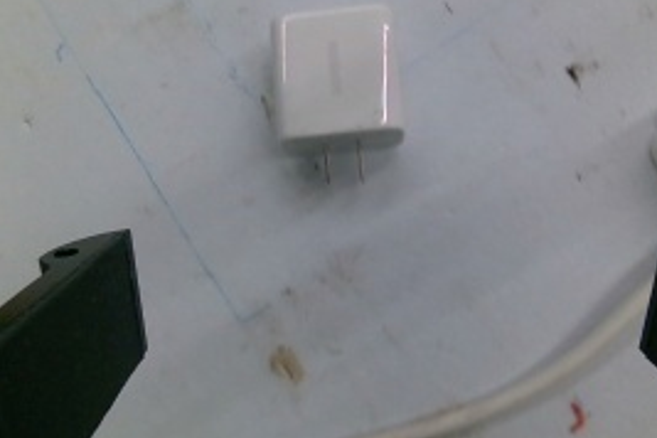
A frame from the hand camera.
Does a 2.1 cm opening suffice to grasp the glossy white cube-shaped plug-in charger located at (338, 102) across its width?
no
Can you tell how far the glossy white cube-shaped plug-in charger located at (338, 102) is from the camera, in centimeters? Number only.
19.5
